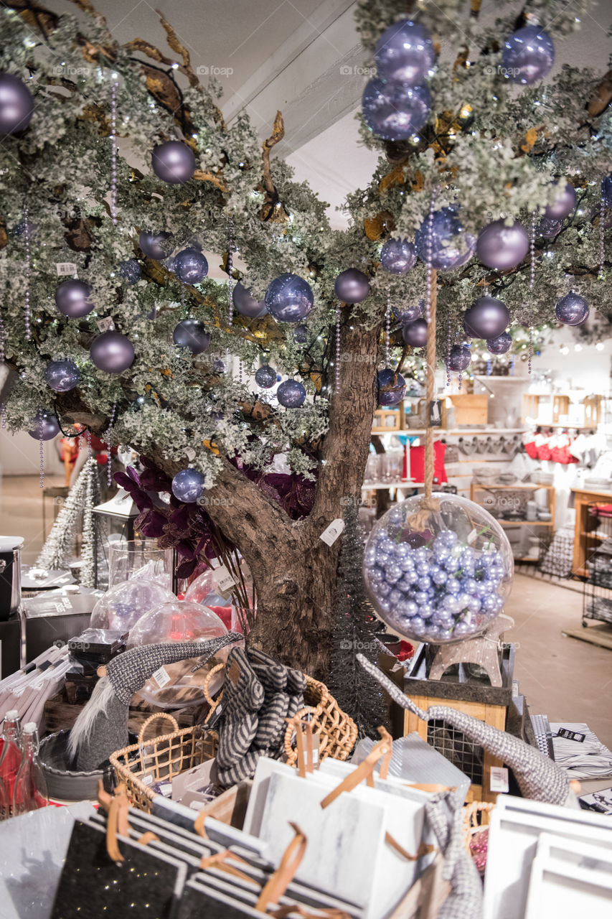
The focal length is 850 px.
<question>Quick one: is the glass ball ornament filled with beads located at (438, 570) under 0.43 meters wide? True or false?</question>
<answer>True.</answer>
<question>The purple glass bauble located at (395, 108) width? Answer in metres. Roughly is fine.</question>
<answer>0.1 meters.</answer>
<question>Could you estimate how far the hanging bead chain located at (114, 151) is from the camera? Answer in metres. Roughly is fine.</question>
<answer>1.6 meters.</answer>
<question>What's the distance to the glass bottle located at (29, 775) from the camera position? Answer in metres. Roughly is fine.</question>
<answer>1.7 meters.</answer>
